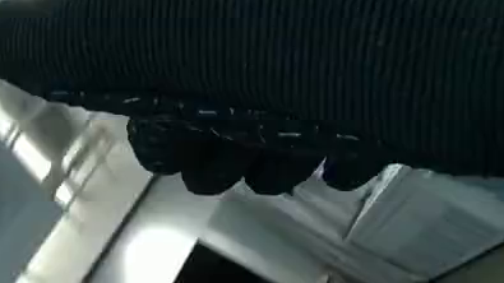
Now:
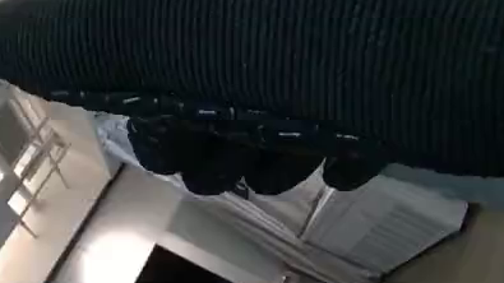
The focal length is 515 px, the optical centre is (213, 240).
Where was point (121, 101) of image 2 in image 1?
on the gripper
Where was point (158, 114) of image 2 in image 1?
on the gripper
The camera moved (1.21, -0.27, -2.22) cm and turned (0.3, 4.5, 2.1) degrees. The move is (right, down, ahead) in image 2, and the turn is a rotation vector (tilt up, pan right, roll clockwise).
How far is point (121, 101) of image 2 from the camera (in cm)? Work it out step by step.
Same point in image 1: it moves with the camera, so can't triangulate
Depth by eye ~ 8.9 cm
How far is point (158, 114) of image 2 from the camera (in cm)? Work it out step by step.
Same point in image 1: it moves with the camera, so can't triangulate
Depth by eye ~ 8.9 cm
